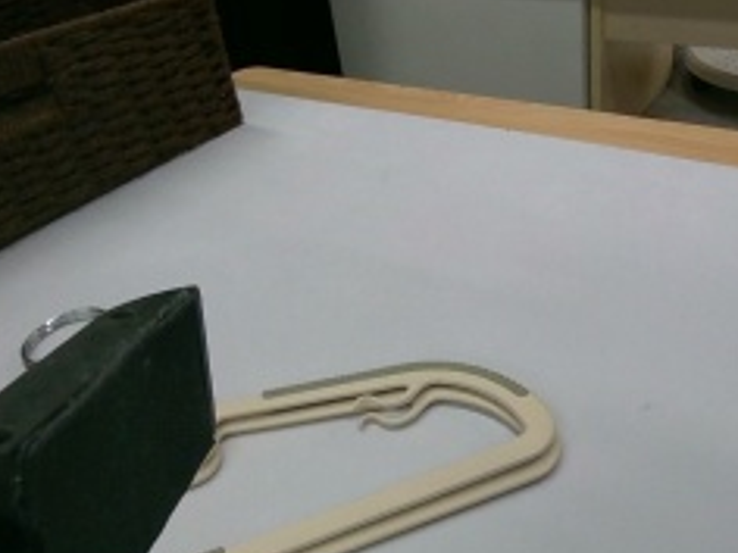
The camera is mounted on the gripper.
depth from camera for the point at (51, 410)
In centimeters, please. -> 6.7 cm
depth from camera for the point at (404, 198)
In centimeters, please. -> 45.4 cm
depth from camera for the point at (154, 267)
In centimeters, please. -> 44.2 cm
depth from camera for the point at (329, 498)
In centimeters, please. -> 27.3 cm
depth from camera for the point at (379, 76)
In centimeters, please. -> 182.8 cm
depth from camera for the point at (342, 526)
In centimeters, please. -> 25.8 cm
